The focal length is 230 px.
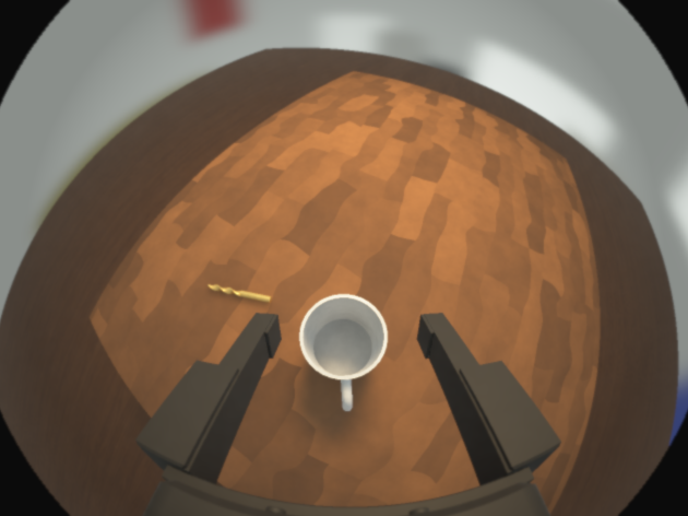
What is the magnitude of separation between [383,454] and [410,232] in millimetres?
345

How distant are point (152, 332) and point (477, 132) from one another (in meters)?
0.966

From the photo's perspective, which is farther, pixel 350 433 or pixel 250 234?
pixel 250 234

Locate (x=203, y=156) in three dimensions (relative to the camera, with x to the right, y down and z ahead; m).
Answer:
(-1.081, -0.778, 1.460)

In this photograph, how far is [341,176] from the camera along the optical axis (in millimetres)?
453

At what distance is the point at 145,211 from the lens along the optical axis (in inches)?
47.53

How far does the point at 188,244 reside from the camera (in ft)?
1.221

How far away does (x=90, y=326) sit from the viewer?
2.590ft

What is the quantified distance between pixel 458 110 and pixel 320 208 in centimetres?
68.4

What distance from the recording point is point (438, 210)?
415 mm

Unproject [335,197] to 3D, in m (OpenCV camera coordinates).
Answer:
(-0.015, -0.112, 0.424)

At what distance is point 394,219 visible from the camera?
1.316ft

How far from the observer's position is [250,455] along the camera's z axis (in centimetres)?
21.6

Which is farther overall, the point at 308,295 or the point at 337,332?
the point at 308,295

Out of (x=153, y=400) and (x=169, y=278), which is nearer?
(x=153, y=400)

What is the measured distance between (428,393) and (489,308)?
0.167 m

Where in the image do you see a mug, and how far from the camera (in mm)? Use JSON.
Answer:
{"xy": [343, 339], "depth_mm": 298}

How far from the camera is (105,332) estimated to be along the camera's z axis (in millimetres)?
273
